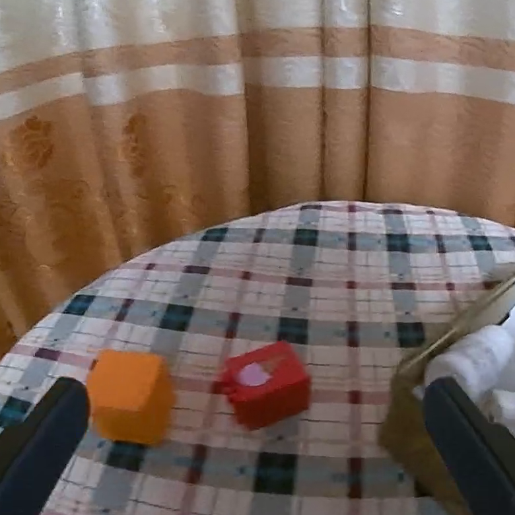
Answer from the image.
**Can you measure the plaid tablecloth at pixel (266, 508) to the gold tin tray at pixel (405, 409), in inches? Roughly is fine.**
Around 3 inches, point to point.

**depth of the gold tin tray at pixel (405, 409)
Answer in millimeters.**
About 172 millimeters from the camera.

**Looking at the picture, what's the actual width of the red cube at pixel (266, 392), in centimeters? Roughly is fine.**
Probably around 4 centimeters.

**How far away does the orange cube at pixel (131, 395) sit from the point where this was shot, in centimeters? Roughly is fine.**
Roughly 19 centimeters from the viewpoint.

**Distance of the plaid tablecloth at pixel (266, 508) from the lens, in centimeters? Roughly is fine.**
Looks like 18 centimeters.

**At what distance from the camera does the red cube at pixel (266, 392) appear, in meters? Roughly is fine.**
About 0.20 meters from the camera.

